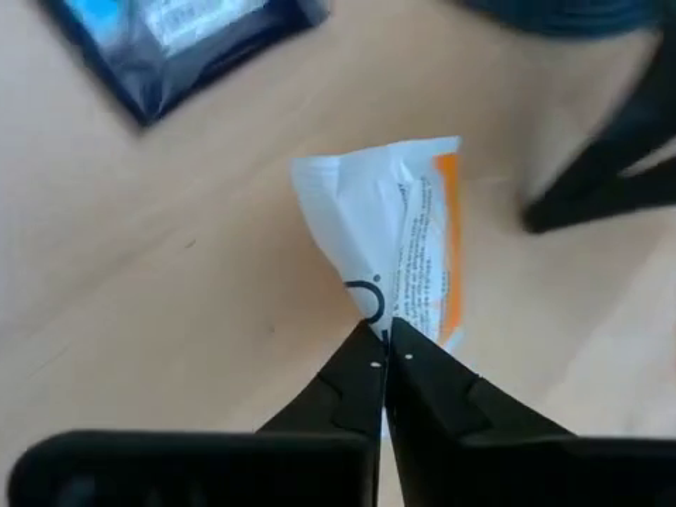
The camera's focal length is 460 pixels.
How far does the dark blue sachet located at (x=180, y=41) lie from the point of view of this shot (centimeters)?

about 10.9 centimeters

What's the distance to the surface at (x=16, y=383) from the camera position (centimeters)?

about 9.6 centimeters

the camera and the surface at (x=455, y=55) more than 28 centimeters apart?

no

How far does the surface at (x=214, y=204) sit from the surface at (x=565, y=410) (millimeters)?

about 169 millimeters

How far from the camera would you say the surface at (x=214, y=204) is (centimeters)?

about 11.7 centimeters

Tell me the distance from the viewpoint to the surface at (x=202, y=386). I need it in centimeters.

about 11.6 centimeters

